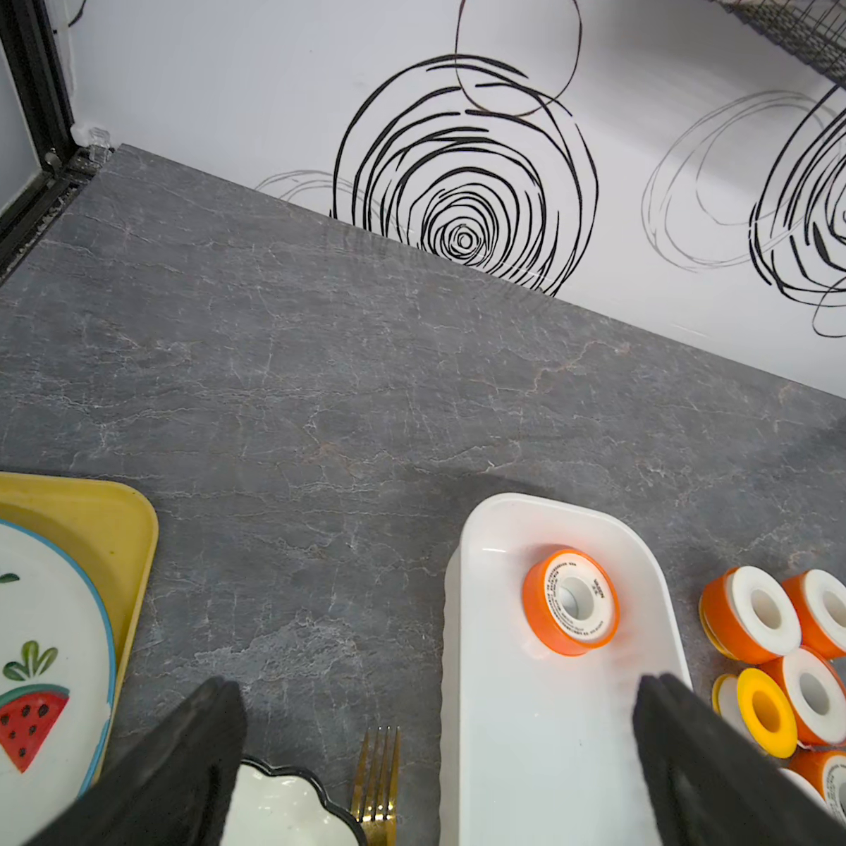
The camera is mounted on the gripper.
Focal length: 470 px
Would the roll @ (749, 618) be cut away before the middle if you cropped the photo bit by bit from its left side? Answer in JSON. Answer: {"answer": "no"}
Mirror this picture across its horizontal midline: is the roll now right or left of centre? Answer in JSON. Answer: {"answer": "right"}
